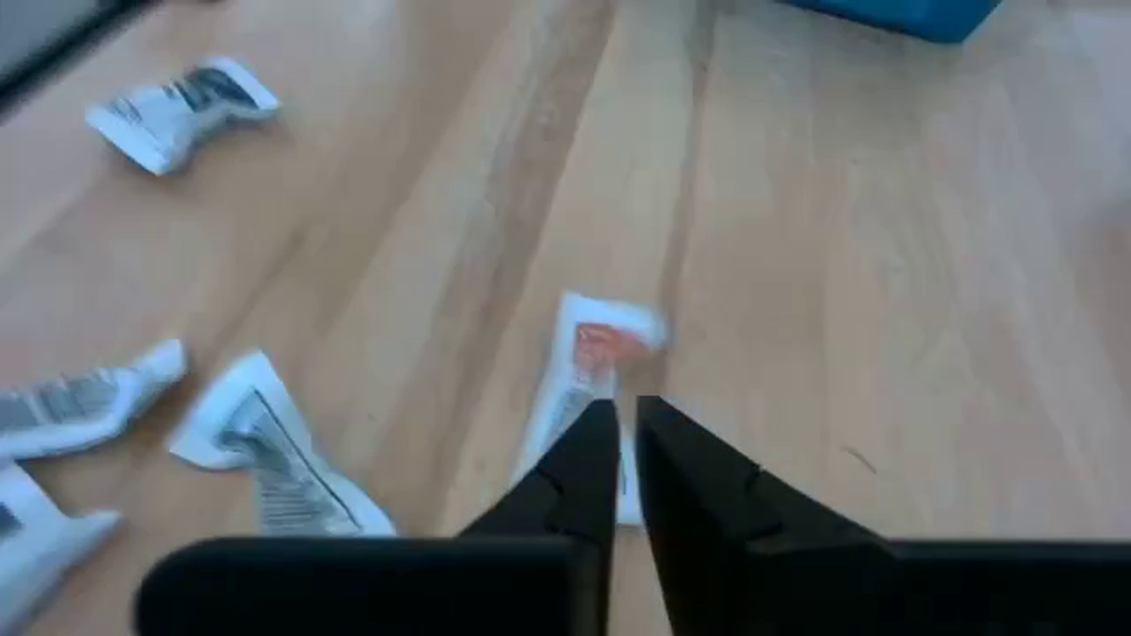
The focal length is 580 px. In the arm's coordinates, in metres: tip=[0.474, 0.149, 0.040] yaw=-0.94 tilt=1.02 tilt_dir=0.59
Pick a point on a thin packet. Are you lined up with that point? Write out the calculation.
Thin packet: pixel (64, 414)
Spot straight below the gripper: (600, 494)
Offset right in the image ≈ -0.126 m
Offset up in the image ≈ 0.010 m
Image right, in the arm's axes = (cos(yaw), sin(yaw)) = (cos(-0.94), sin(-0.94)) = (0.590, -0.808)
Image up, in the arm's axes = (-sin(yaw), cos(yaw)) = (0.808, 0.590)
Move = offset right × image right + offset up × image up = -0.126 × (0.590, -0.808) + 0.010 × (0.808, 0.590) = (-0.066, 0.108) m
Goal = tip + move = (0.474, 0.149) + (-0.066, 0.108) = (0.408, 0.257) m
Length of the move = √((-0.066)² + 0.108²) = 0.127 m
Lined up (within 0.02 m)? 0.127 ≥ 0.02, so no
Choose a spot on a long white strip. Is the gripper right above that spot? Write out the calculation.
Long white strip: pixel (244, 431)
Spot straight below the gripper: (600, 494)
Offset right in the image ≈ -0.085 m
Offset up in the image ≈ 0.008 m
Image right, in the arm's axes = (cos(yaw), sin(yaw)) = (cos(-0.94), sin(-0.94)) = (0.590, -0.808)
Image up, in the arm's axes = (-sin(yaw), cos(yaw)) = (0.808, 0.590)
Move = offset right × image right + offset up × image up = -0.085 × (0.590, -0.808) + 0.008 × (0.808, 0.590) = (-0.044, 0.073) m
Goal = tip + move = (0.474, 0.149) + (-0.044, 0.073) = (0.430, 0.222) m
Length of the move = √((-0.044)² + 0.073²) = 0.085 m
Lined up (within 0.02 m)? 0.085 ≥ 0.02, so no
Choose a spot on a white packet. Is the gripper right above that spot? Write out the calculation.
White packet: pixel (154, 122)
Spot straight below the gripper: (600, 494)
Offset right in the image ≈ -0.143 m
Offset up in the image ≈ 0.107 m
Image right, in the arm's axes = (cos(yaw), sin(yaw)) = (cos(-0.94), sin(-0.94)) = (0.590, -0.808)
Image up, in the arm's axes = (-sin(yaw), cos(yaw)) = (0.808, 0.590)
Move = offset right × image right + offset up × image up = -0.143 × (0.590, -0.808) + 0.107 × (0.808, 0.590) = (0.002, 0.179) m
Goal = tip + move = (0.474, 0.149) + (0.002, 0.179) = (0.476, 0.328) m
Length of the move = √(0.002² + 0.179²) = 0.179 m
Lined up (within 0.02 m)? 0.179 ≥ 0.02, so no
